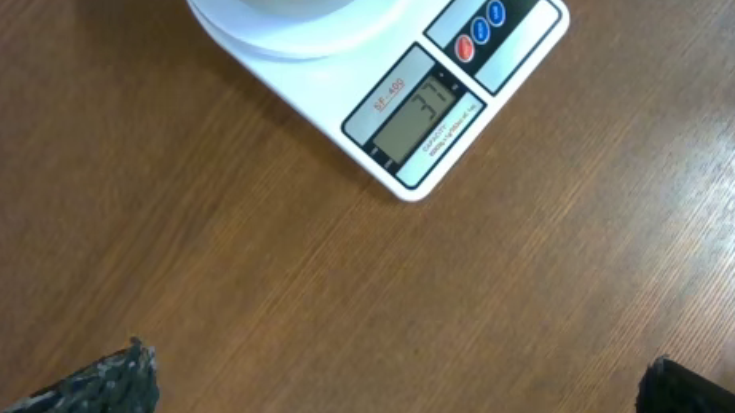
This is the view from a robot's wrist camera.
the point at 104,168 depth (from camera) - 32 centimeters.
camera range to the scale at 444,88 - 30 centimeters.
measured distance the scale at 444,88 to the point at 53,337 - 27 centimeters.
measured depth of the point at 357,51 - 29 centimeters.
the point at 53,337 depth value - 31 centimeters.
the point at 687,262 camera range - 29 centimeters.
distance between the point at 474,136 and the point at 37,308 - 27 centimeters.
